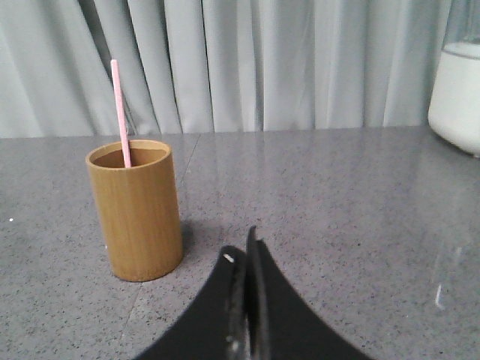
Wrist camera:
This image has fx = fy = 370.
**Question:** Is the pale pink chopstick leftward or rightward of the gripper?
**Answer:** From what I can see, left.

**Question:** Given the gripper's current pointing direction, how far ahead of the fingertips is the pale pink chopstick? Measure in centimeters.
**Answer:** The pale pink chopstick is 29.6 centimeters ahead.

